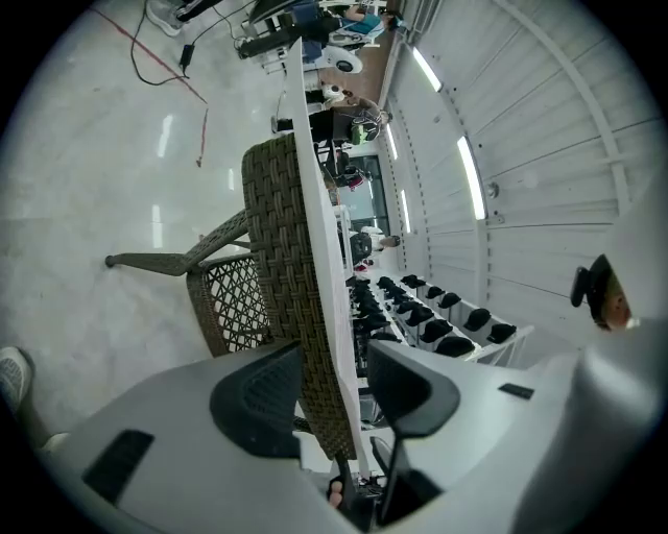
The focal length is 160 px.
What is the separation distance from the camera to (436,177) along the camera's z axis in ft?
9.216

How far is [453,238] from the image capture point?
8.834 feet

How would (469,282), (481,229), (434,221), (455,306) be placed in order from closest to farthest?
(455,306) < (481,229) < (469,282) < (434,221)

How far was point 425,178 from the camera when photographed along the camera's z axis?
10.657 ft

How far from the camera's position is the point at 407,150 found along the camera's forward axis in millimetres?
3572

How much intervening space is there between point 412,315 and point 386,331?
0.279m

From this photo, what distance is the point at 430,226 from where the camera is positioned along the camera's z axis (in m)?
3.463

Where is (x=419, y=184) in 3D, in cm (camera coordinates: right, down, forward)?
(217.6, -208.5, 361.1)

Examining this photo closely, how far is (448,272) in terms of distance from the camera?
3001 millimetres

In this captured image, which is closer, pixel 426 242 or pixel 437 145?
pixel 437 145

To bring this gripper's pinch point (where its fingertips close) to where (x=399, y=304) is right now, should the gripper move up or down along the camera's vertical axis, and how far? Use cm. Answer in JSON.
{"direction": "down", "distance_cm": 36.8}

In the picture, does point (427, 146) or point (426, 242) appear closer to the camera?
point (427, 146)

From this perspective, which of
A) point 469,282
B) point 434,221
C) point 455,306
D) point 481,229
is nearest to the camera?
point 455,306

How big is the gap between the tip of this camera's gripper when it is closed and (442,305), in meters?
1.688

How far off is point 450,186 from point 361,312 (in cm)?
294.8

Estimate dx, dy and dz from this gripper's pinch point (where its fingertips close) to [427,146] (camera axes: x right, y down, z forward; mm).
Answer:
(2036, -2678, 2648)

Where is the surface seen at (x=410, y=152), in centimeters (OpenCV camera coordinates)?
(203.4, -302.5, 355.0)

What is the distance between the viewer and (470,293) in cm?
233.6

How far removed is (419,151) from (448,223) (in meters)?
2.000

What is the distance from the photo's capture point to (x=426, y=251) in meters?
3.809

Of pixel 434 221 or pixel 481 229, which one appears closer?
pixel 481 229

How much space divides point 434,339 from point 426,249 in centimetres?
346.9

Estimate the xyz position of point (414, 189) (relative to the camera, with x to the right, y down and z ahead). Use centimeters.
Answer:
(210.8, -198.7, 374.5)

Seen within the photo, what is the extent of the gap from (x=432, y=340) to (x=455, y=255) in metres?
2.582

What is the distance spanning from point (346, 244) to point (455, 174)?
2.481 meters

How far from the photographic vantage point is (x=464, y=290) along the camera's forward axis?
248.0 cm
